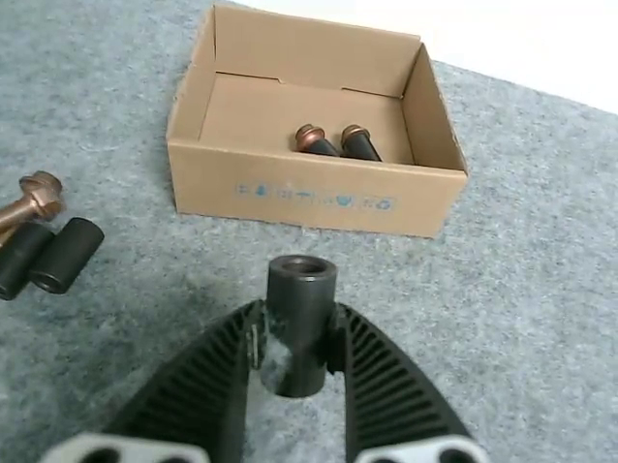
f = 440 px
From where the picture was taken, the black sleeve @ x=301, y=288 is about twelve centimetres away.
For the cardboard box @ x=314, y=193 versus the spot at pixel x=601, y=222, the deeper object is the spot at pixel x=601, y=222.
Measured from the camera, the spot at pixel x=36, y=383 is eighteen centimetres away.
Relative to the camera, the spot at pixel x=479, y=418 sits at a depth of nineteen centimetres.
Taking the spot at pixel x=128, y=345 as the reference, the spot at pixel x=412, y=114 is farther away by thirteen centimetres.
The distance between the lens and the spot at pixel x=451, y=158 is twenty-four centimetres.
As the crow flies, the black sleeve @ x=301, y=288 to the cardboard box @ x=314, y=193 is twelve centimetres.
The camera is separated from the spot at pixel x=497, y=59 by thirty-nine centimetres.
